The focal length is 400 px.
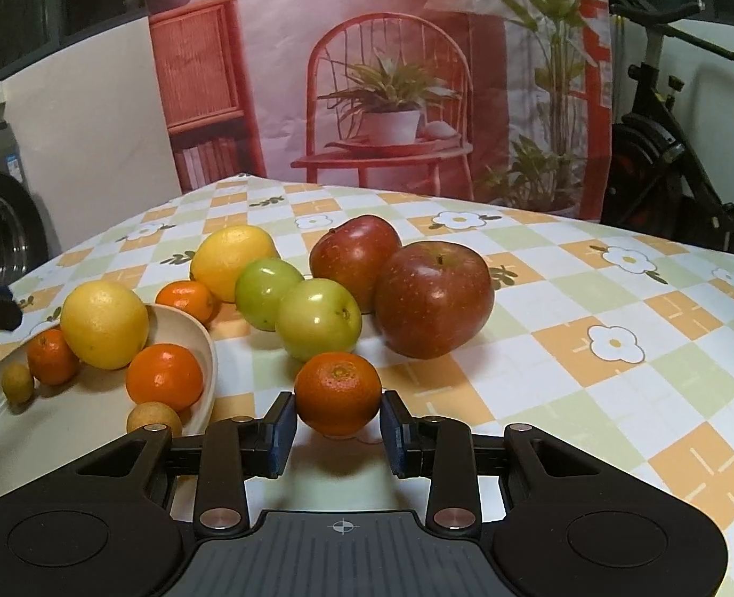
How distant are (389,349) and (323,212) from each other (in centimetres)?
26.3

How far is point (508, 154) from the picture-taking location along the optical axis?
990 mm

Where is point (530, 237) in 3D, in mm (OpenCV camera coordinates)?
(158, -59, 359)

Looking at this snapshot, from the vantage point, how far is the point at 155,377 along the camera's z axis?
0.17m

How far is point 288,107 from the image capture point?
823 mm

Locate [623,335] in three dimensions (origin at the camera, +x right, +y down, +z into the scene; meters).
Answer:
(0.166, 0.023, 0.217)

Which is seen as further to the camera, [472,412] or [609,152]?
[609,152]

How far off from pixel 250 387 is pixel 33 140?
4.478 feet

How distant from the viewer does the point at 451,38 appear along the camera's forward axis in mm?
804

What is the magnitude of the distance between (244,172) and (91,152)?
62.0 cm

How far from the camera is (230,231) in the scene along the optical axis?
0.27m

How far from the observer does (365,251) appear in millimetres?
231

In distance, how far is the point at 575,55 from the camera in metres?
0.86

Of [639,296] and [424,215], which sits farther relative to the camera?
[424,215]

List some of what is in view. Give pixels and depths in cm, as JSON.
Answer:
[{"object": "plate", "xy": [37, 448], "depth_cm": 15.6}, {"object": "tangerine", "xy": [185, 300], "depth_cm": 24.5}, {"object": "lemon", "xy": [232, 261], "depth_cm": 25.8}]

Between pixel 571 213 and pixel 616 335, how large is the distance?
3.456 feet

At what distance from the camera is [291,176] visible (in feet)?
2.98
